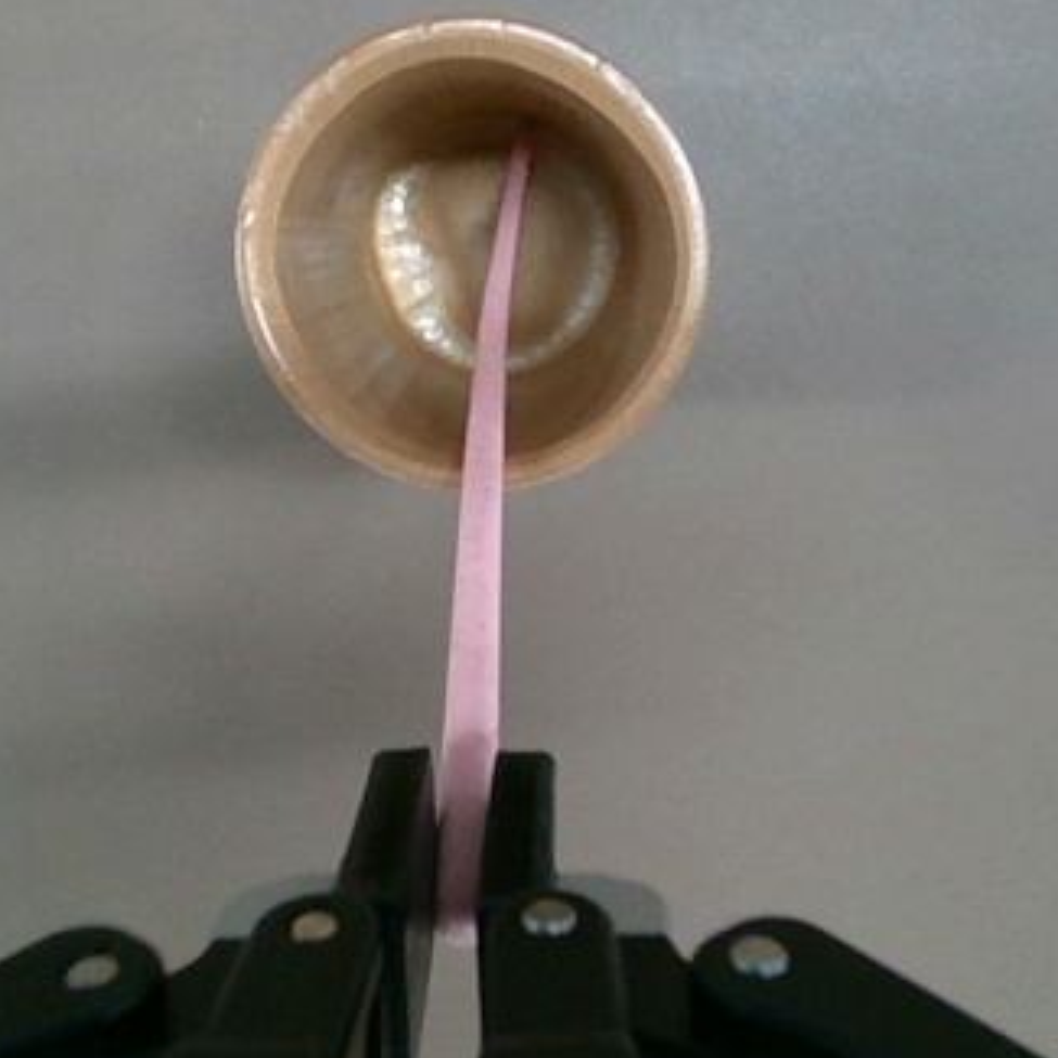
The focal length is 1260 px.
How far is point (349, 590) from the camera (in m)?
0.355
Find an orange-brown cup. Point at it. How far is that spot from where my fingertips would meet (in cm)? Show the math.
Where the fingertips would meet: at (461, 822), depth ~ 16.4 cm
Orange-brown cup: at (389, 268), depth ~ 33.6 cm
Forward = object depth - fingertip depth = 33.6 - 16.4 = 17.2 cm
Right of the fingertips ~ -3.0 cm
Down from the fingertips ~ -8.5 cm
Straight-line distance = sqrt(forward**2 + right**2 + down**2) = sqrt(17.2**2 + (-3.0)**2 + (-8.5)**2) = 19.4 cm
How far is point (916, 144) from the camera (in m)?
0.341
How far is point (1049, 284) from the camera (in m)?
0.345
